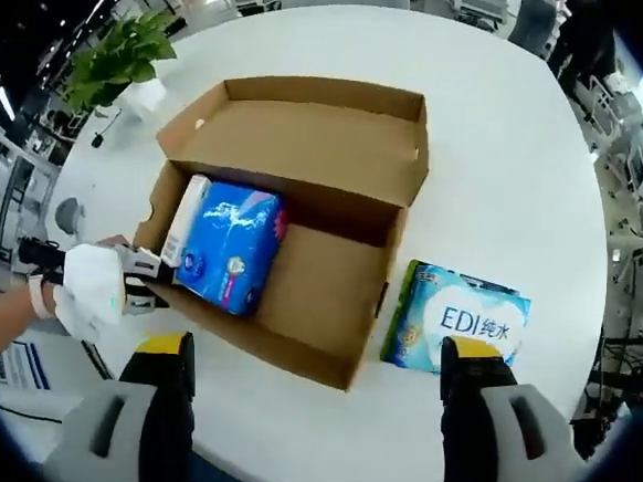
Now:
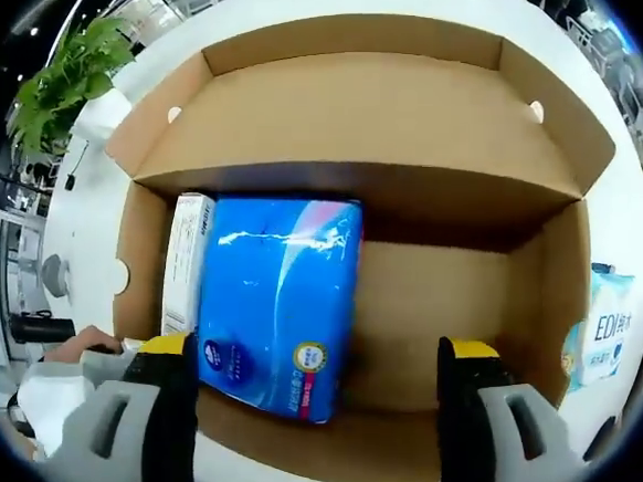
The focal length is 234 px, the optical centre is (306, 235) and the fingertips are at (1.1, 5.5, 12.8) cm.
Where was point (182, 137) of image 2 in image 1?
[202, 140]
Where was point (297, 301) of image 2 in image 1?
[235, 238]
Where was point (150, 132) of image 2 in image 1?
[183, 132]
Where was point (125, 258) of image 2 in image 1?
[154, 201]
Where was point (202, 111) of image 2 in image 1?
[216, 129]
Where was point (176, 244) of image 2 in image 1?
[185, 201]
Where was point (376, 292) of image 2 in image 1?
[290, 255]
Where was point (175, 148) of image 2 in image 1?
[196, 146]
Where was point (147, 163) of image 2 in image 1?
[179, 151]
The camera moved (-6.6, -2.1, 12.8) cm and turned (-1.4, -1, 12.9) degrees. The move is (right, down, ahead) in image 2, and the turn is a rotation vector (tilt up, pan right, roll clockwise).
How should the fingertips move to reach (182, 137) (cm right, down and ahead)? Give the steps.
In image 1: (202, 140)
Lens distortion: too large to triangulate
Depth ≈ 14.5 cm
Right of the camera ≈ -9.2 cm
Down from the camera ≈ -7.3 cm
From the fingertips = (right, down, depth) - fingertips = (-9.2, -7.3, 14.5) - (1.1, 5.5, 12.8) = (-10.3, -12.8, 1.7) cm
Between the fingers? no
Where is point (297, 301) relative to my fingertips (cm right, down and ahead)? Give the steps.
In image 1: (235, 238)
Lens distortion: small
Corrected for the turn = (235, 238) rotated by (1.4, 1, -12.9) degrees = (241, 248)
Parallax in x = 241 - 297 = -56 px
Pixels from centre = 241 - 306 = -65 px
Depth = (focal length × move right - pixels from centre × move ahead) / parallax = (234 × (-6.6) - (-65) × 12.8) / (-56) = (-1544.4 - (-832)) / (-56) = -712.4 / (-56) = 12.7 cm
Right of the camera = (x - centre x) × depth / focal length = (297 - 306) × 12.7 / 234 = -0.5 cm
Down from the camera = (y - centre y) × depth / focal length = (301 - 235) × 12.7 / 234 = 3.6 cm
From the fingertips = (right, down, depth) - fingertips = (-0.5, 3.6, 12.7) - (1.1, 5.5, 12.8) = (-1.6, -1.9, -0.1) cm
Between the fingers? no
